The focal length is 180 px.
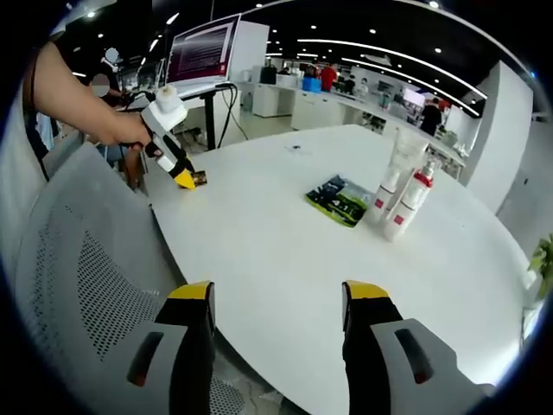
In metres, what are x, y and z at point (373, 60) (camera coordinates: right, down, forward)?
(2.916, -4.374, 3.702)

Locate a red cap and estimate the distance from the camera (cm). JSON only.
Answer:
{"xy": [422, 179], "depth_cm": 22.1}

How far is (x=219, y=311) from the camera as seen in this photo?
0.174m

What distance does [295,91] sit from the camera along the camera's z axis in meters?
2.573

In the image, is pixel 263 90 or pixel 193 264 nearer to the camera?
pixel 193 264

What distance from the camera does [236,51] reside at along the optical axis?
296.7 cm

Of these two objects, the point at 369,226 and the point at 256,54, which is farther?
the point at 256,54

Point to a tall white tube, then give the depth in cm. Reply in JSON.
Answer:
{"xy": [402, 164], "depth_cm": 25.0}

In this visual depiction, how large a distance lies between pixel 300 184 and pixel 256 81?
3817 mm

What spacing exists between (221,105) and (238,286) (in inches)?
75.64

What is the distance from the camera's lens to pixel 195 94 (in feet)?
1.168

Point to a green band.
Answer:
(342,200)

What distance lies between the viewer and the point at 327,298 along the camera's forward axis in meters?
0.201

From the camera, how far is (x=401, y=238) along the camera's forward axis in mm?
290

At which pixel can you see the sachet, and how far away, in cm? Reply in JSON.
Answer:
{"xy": [199, 179], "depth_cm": 35.3}

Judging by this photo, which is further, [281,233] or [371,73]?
[371,73]

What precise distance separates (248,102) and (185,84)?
3756 millimetres

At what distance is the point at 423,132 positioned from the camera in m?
2.066

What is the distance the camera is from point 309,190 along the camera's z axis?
0.373m

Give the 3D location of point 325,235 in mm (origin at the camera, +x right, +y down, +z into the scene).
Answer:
(75, 50, 282)

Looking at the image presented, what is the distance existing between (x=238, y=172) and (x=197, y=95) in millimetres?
232
